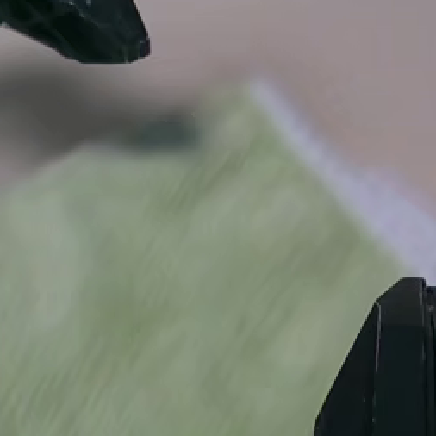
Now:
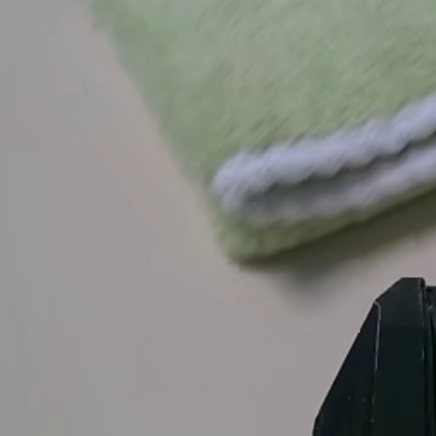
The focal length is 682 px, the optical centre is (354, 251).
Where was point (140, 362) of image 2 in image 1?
out of view
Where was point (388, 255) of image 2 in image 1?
out of view
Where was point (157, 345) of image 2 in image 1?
out of view
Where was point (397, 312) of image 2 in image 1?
on the gripper
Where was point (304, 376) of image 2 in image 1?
out of view
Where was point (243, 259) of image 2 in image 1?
out of view
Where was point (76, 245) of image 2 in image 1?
out of view
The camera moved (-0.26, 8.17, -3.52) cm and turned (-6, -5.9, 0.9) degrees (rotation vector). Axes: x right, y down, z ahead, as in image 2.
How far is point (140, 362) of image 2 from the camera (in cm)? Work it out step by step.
Same point in image 1: out of view, so can't triangulate
Depth by eye: about 16.8 cm
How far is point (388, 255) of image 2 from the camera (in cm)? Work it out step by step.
Same point in image 1: out of view, so can't triangulate
Depth by eye: about 18.5 cm
